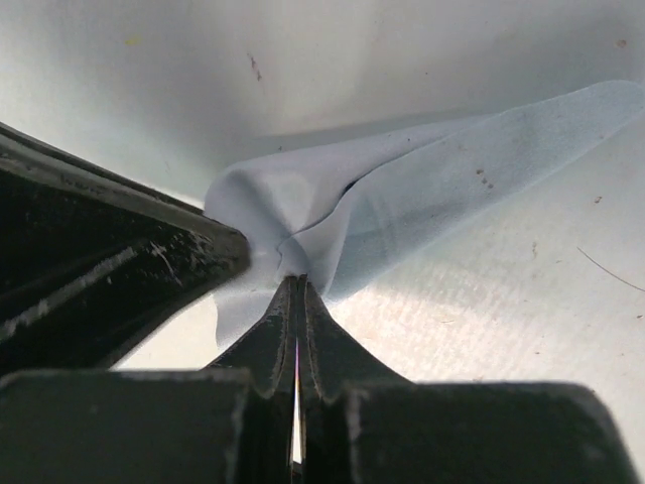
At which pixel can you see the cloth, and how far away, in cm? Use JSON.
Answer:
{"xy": [435, 182], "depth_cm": 13.0}

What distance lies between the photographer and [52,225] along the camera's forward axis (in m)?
0.092

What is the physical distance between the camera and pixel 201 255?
121 millimetres

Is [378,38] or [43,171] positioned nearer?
[43,171]

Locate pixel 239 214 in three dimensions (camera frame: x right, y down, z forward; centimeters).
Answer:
(-2.8, -0.9, 14.6)

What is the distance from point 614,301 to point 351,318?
8.5 cm

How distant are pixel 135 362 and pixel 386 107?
16.5 cm

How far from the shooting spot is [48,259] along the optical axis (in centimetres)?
9.3

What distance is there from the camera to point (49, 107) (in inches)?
6.08

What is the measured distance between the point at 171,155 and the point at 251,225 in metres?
0.039

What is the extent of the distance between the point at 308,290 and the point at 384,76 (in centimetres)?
6.6

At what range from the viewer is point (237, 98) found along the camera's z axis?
13.7 centimetres

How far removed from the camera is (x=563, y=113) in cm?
11.6

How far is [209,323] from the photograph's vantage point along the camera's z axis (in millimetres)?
183

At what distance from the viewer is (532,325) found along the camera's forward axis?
0.149m

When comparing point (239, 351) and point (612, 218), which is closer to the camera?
point (239, 351)

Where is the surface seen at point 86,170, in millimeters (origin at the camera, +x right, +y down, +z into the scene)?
(-57, -17, 102)

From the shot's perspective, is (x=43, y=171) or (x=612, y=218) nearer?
(x=43, y=171)
